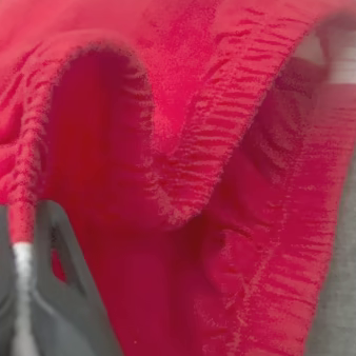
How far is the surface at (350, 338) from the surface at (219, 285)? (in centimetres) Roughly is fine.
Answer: Straight line: 3 cm.
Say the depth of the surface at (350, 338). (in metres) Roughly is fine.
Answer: Roughly 0.15 m from the viewpoint.
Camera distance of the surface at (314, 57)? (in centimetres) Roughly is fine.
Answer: I'd say 18 cm.
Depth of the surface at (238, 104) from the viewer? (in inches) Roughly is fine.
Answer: That's 6 in.
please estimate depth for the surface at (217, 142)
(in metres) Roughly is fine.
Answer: Approximately 0.15 m.
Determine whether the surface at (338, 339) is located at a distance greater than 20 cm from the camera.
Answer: Nope
